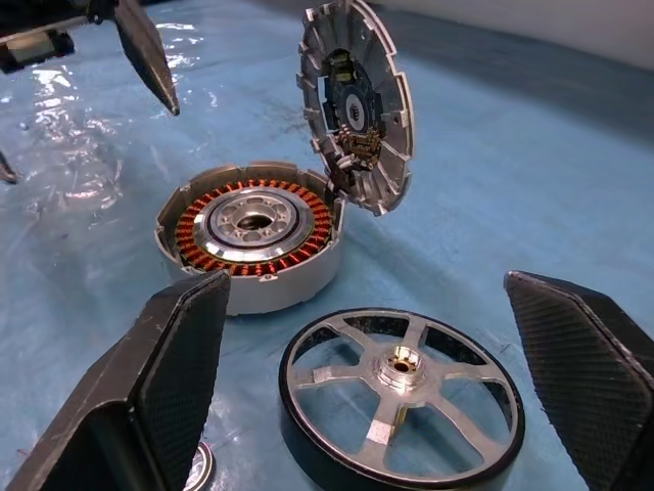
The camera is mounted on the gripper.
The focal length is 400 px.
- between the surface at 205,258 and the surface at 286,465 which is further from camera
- the surface at 205,258
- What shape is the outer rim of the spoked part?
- The outer rim is circular, like a ring.
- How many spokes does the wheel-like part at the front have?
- It has five spokes.
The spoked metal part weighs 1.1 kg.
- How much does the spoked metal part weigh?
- It weighs 1.1 kg.
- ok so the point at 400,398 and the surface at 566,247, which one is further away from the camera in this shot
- the surface at 566,247
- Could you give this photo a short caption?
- A disassembled electric motor lies on a blue covered surface, seen between a gripper's dark jaws.
